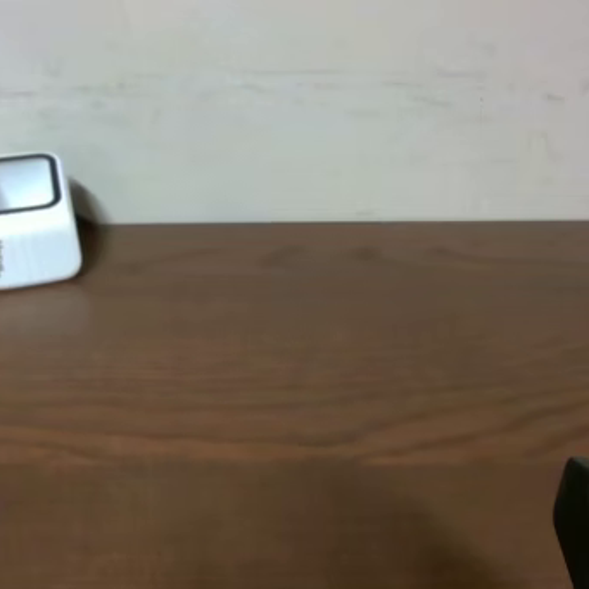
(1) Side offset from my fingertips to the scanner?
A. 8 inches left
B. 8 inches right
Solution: A.
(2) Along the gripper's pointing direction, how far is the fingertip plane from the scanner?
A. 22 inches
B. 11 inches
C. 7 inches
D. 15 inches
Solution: D.
